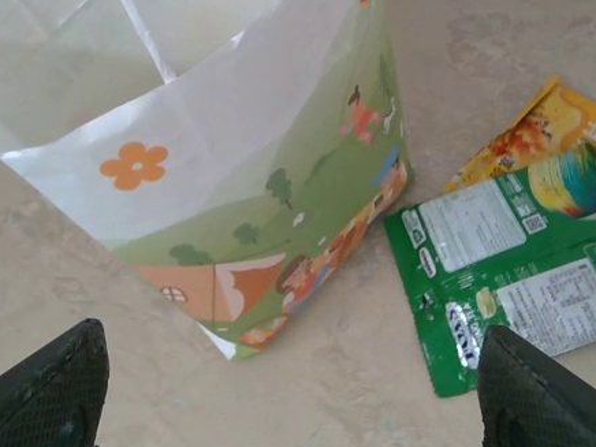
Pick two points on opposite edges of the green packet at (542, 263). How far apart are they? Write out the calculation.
Real size ≈ 12.2 cm
Edges: (513, 173), (569, 348)
Apparent size = √((569 − 513)² + (348 − 173)²) = 184 px
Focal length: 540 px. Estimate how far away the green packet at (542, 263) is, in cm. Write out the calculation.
Distance = focal length × real size ÷ apparent size = 540 × 12.2 ÷ 184 = 35.8 cm
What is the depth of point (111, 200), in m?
0.215
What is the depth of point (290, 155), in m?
0.257
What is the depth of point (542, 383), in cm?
7.1
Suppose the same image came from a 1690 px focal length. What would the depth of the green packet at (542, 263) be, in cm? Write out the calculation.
Distance = focal length × real size ÷ apparent size = 1690 × 12.2 ÷ 184 = 112.1 cm
